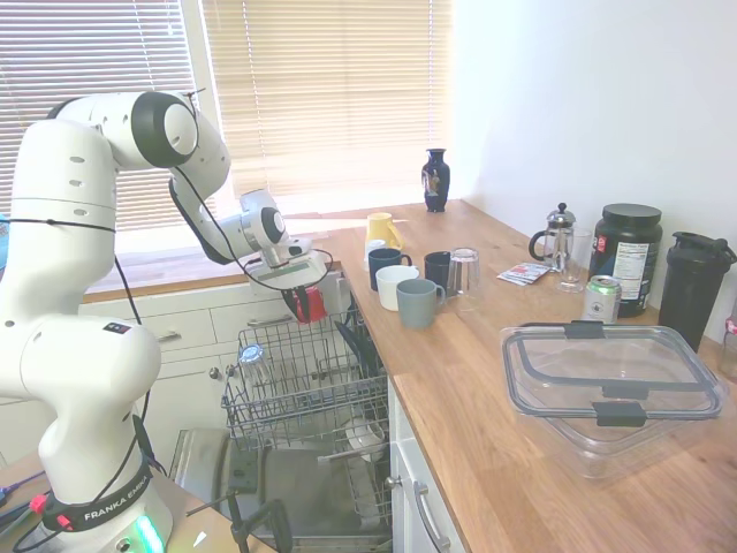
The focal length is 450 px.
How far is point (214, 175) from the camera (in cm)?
79.8
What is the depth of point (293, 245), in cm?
108.8
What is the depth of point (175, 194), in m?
0.847
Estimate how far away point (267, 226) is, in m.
0.983
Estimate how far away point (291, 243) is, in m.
1.102
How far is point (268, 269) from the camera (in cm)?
113.4
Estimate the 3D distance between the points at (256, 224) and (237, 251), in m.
0.078
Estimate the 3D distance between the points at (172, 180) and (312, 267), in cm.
38.5
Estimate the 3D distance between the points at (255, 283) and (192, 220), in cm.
28.6
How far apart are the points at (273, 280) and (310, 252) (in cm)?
12.3
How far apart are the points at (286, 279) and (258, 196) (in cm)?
21.8
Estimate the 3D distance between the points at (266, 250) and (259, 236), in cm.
10.6
